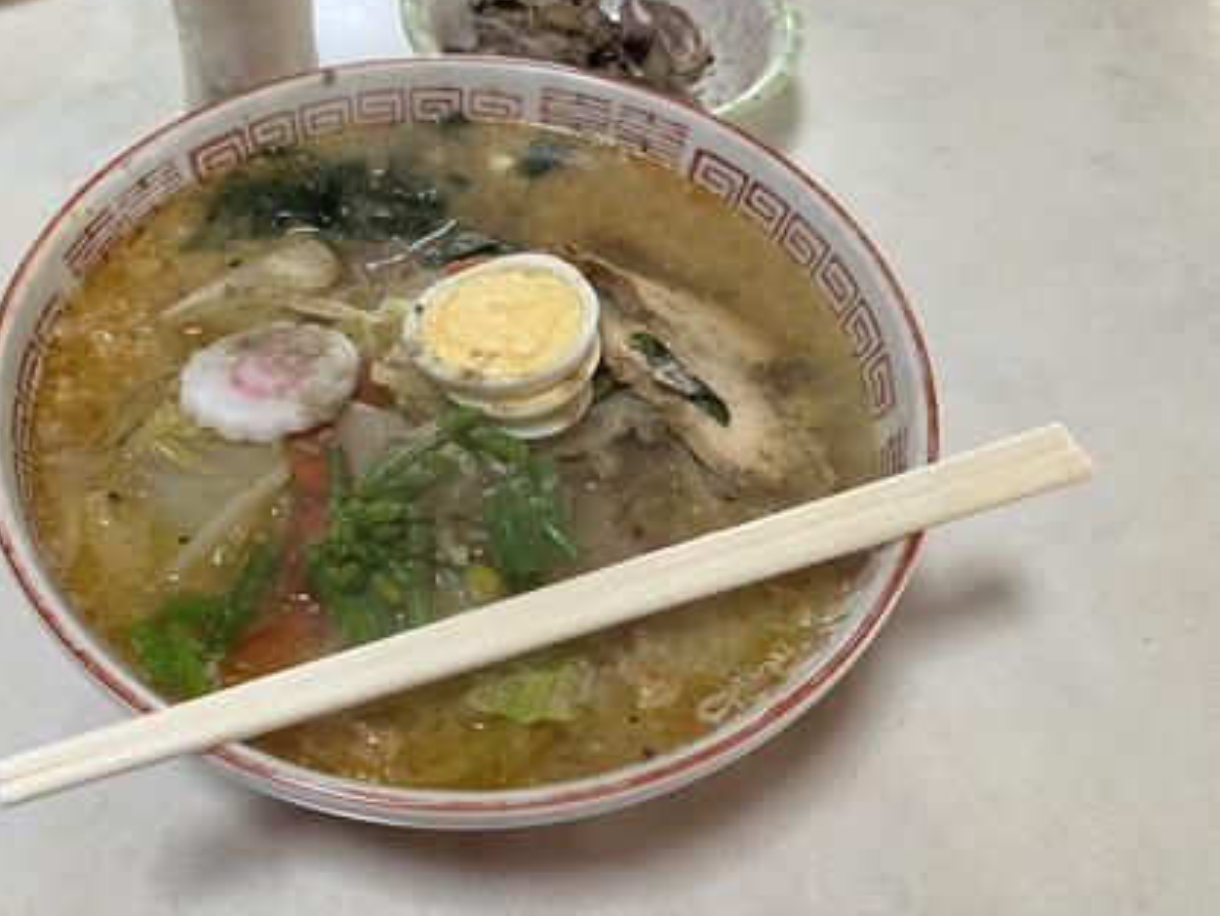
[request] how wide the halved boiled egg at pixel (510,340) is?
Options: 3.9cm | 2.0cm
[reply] 3.9cm
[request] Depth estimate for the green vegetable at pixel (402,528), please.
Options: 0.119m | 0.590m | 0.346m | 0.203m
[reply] 0.346m
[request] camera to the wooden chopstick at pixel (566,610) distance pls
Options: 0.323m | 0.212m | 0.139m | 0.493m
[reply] 0.323m
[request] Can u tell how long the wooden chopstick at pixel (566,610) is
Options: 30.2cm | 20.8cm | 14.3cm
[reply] 20.8cm
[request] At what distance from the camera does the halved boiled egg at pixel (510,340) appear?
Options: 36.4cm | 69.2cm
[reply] 36.4cm
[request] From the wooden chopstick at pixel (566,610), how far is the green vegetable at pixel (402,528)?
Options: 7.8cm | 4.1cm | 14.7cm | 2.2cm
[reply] 4.1cm
